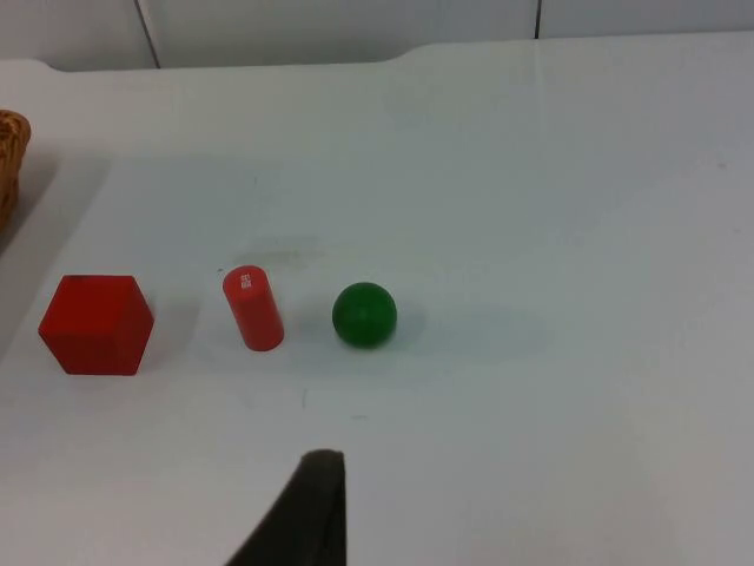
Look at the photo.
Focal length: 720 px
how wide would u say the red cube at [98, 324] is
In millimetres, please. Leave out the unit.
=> 73
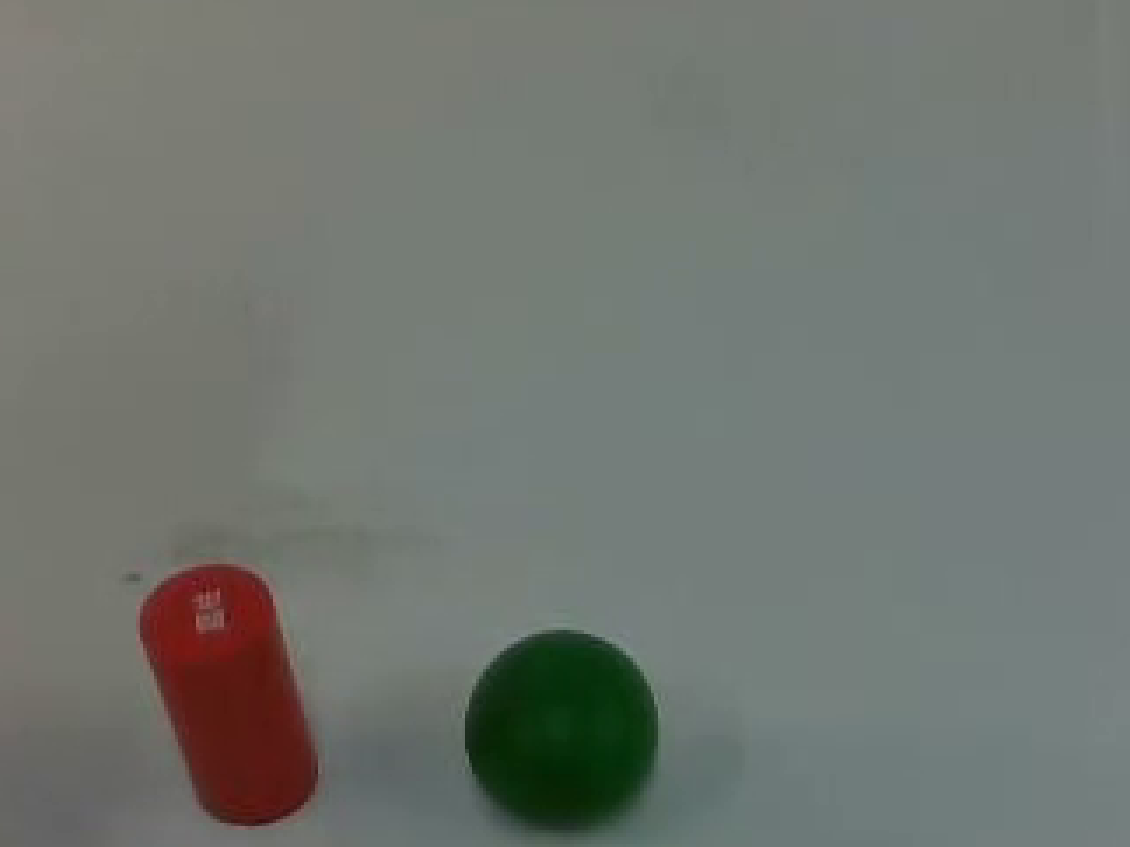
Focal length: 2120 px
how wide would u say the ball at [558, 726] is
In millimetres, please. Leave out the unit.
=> 43
